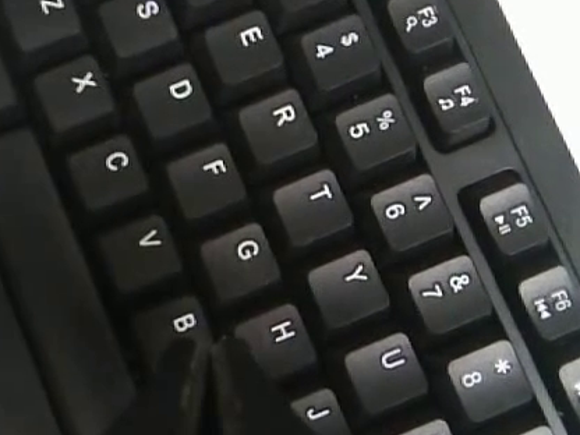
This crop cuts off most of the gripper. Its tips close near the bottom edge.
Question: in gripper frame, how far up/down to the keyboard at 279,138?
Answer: Up by 4.1 cm

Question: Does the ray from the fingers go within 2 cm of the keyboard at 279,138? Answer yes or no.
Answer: No

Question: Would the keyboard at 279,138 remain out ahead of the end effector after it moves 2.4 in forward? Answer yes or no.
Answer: No

